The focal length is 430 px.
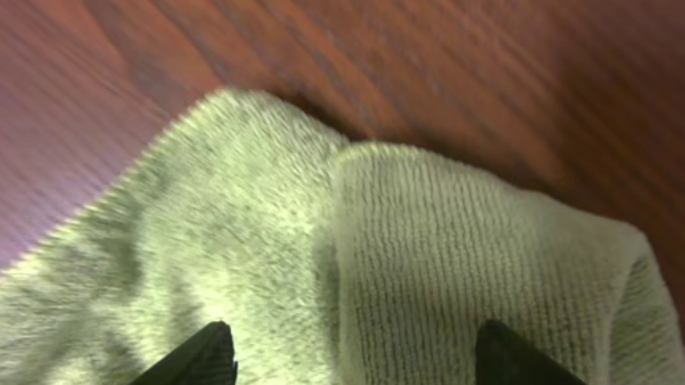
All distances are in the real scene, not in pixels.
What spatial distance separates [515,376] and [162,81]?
129mm

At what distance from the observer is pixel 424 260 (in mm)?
110

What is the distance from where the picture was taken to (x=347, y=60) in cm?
14.2

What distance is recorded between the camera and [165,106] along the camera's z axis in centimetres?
14.0

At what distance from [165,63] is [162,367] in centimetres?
10.2

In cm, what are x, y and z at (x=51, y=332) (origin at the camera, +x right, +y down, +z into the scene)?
(-8.8, 4.3, 13.0)

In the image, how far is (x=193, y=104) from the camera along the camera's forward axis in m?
0.140

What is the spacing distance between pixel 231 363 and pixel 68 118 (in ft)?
0.323

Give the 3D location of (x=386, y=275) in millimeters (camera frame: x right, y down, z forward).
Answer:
(12, 21, 111)

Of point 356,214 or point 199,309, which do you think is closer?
point 356,214

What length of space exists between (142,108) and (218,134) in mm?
30

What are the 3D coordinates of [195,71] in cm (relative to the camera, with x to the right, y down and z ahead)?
(-4.7, -3.9, 14.0)

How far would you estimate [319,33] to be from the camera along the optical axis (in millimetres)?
142

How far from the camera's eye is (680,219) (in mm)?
144

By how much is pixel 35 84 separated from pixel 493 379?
0.515ft

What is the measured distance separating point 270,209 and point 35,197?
76 millimetres

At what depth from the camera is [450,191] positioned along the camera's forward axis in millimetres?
114

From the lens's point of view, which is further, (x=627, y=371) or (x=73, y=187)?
(x=73, y=187)

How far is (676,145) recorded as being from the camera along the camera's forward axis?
14.4 cm

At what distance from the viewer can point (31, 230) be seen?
13.8cm

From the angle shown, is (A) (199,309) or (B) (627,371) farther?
(A) (199,309)
